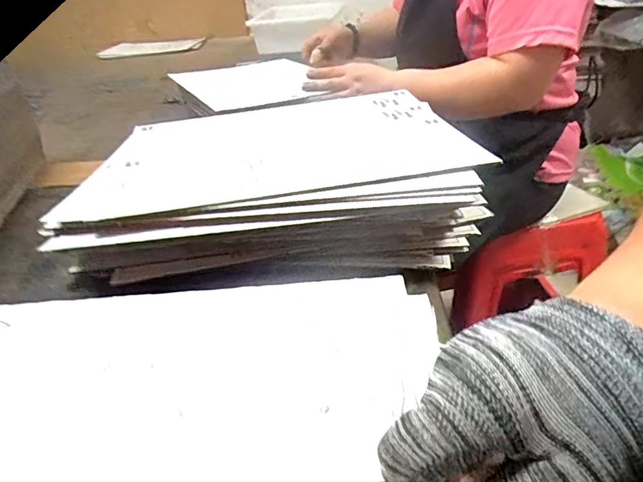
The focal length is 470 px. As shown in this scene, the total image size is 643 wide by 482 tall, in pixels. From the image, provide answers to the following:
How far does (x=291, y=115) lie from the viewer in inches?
25.57

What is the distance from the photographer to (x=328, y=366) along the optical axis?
280mm

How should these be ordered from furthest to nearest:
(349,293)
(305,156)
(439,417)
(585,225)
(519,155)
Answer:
(585,225), (519,155), (305,156), (349,293), (439,417)

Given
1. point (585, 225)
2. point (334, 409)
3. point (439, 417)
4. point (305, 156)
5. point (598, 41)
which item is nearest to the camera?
point (439, 417)

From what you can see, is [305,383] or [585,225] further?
[585,225]

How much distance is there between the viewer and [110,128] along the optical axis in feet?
3.784

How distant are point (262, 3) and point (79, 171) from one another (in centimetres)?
174.3

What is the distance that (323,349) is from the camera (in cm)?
29.2

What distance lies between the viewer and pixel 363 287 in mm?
336

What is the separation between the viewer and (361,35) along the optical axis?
894 millimetres

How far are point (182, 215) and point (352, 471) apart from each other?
266 mm

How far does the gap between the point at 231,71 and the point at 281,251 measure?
74.5 centimetres

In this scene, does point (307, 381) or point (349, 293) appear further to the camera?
point (349, 293)

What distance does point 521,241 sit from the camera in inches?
36.21

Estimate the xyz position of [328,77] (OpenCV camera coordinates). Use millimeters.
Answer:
(11, -268, 763)

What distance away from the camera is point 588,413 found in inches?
6.23

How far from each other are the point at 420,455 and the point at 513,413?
3.6 centimetres

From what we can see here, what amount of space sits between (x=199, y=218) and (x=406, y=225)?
19.0 cm

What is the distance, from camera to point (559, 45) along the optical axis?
63.5cm

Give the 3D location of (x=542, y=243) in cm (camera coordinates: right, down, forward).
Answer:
(44.2, 0.6, 93.1)

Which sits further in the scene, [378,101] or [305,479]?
[378,101]

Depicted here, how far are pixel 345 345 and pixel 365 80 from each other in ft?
1.824

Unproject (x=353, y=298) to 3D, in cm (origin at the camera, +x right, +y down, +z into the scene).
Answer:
(2.3, 4.1, 32.7)
